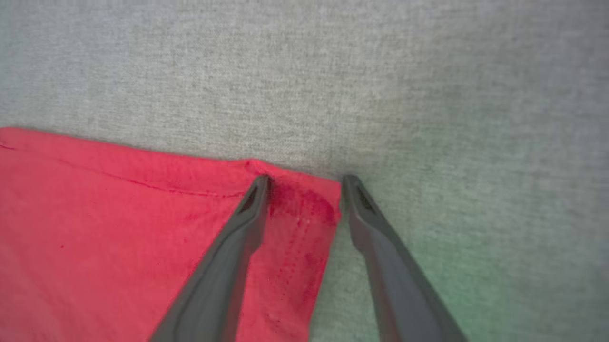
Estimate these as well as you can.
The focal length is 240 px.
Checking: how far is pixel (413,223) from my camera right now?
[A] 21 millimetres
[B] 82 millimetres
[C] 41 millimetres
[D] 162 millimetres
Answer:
[B] 82 millimetres
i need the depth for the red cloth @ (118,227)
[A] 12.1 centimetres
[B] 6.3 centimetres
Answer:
[A] 12.1 centimetres
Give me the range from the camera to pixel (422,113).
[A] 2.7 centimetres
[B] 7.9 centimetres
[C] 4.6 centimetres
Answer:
[B] 7.9 centimetres
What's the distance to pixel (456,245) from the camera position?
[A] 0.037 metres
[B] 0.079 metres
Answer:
[B] 0.079 metres
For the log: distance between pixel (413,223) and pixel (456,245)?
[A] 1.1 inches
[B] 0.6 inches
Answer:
[B] 0.6 inches
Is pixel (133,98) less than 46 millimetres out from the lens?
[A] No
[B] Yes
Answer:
[A] No
